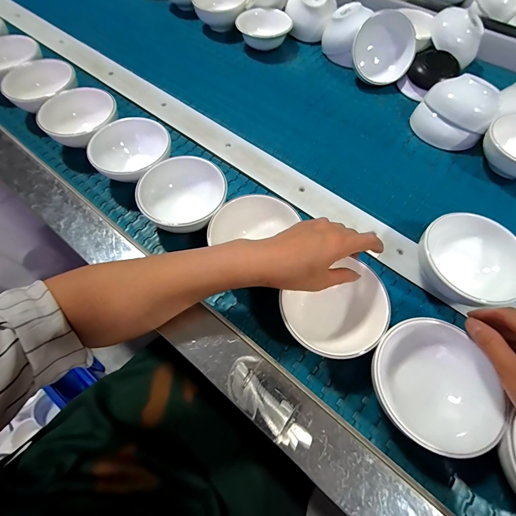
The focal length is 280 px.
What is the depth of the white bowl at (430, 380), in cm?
28.2
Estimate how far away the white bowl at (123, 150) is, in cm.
42.1
